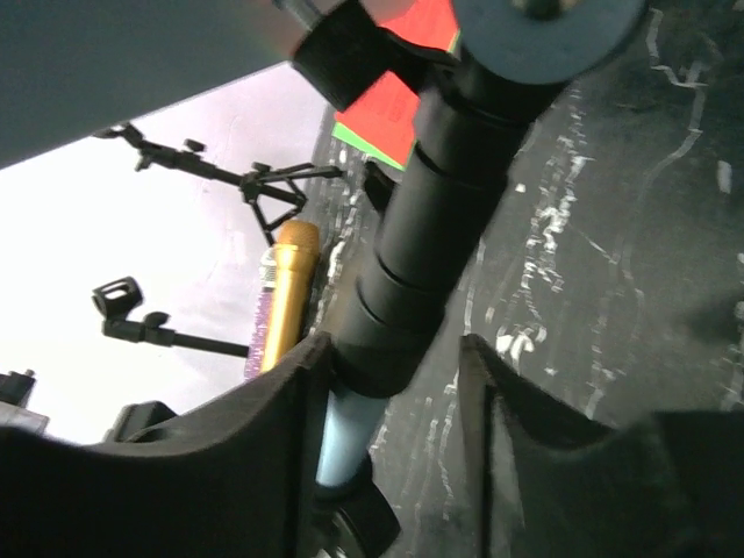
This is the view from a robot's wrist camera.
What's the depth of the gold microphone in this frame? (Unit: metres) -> ~0.513 metres
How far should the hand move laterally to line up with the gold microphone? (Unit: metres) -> Left by 0.117 metres
